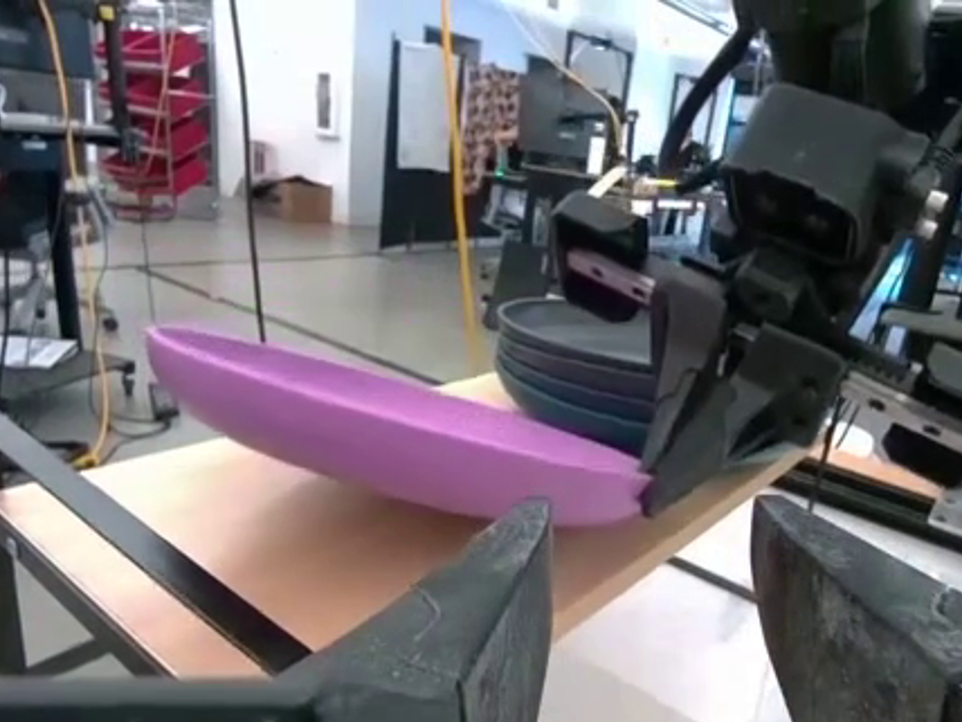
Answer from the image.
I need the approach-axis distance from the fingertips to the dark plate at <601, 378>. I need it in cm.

23.2 centimeters

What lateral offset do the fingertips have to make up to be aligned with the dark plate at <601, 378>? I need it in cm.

left 0.6 centimeters

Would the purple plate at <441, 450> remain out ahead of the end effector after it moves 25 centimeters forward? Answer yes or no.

no

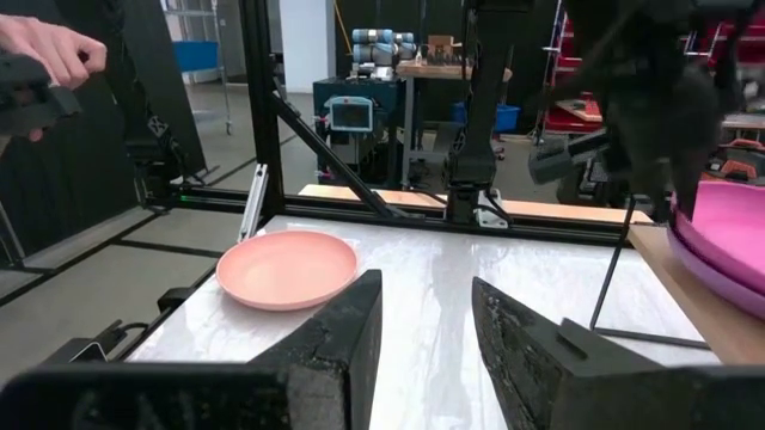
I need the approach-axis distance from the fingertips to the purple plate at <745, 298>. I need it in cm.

13.1 centimeters

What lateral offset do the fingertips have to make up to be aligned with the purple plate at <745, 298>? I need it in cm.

right 23.7 centimeters

